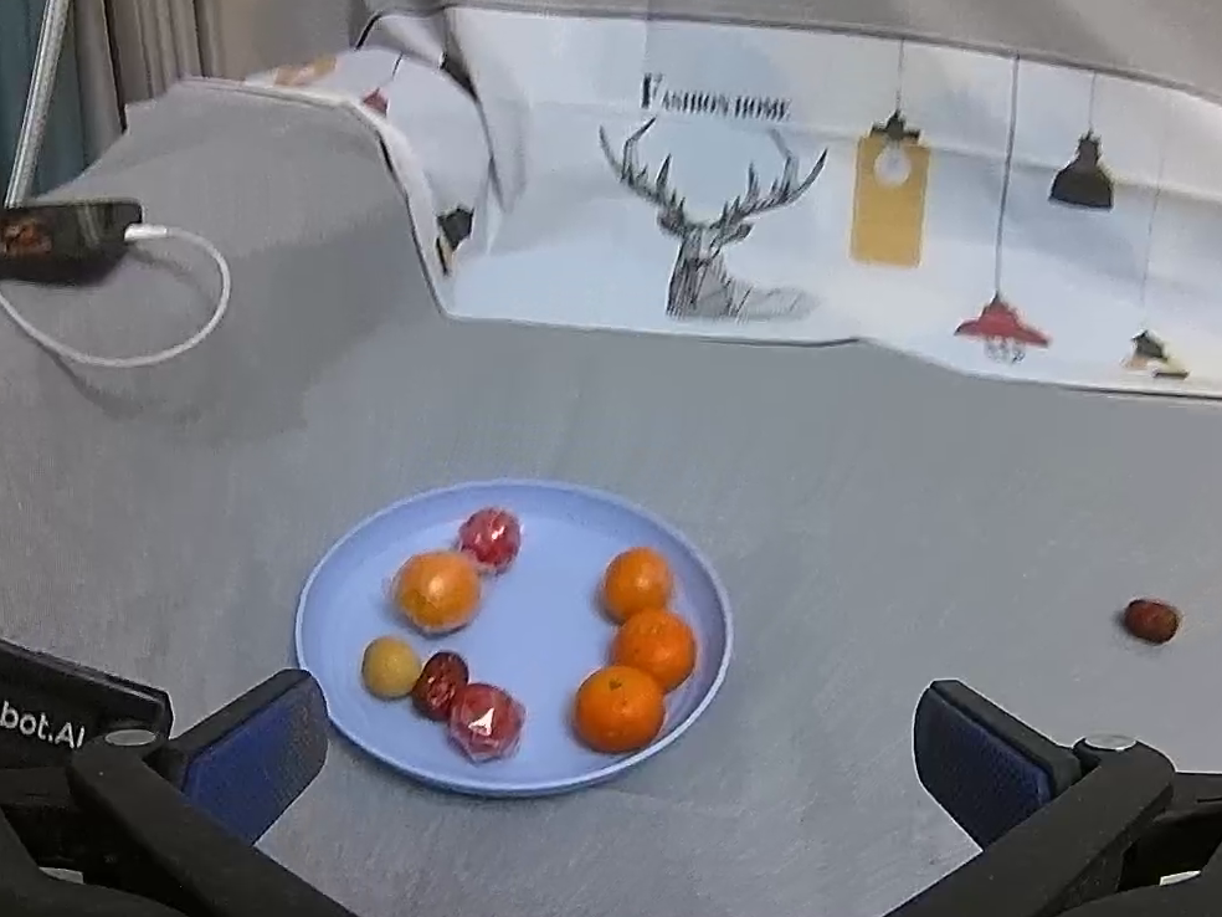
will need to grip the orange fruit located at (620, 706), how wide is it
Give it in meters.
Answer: 0.038 meters
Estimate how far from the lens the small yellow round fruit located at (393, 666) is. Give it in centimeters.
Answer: 39.7 centimeters
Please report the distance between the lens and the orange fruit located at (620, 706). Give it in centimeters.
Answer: 37.7 centimeters
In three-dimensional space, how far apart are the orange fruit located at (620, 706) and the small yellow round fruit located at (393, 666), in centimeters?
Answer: 10.3 centimeters
